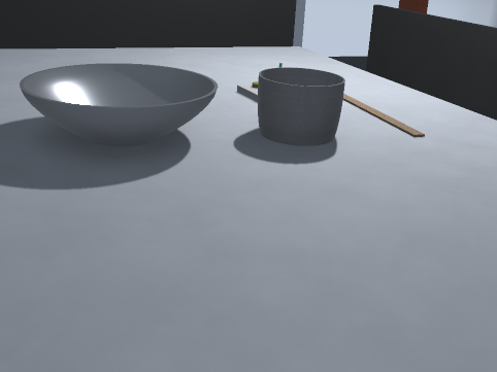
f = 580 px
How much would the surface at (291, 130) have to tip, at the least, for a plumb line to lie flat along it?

7 deg.

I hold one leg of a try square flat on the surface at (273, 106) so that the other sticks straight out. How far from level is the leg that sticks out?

3 deg.

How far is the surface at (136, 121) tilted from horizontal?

53 deg.

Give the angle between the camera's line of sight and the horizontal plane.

23 deg.

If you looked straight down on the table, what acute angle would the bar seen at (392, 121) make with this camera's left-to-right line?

70 deg.

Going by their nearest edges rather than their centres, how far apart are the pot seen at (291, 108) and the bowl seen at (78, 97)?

5.3 cm.

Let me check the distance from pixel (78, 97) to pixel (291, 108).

27.7 cm.

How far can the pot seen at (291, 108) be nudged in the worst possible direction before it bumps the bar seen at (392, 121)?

10.3 cm.

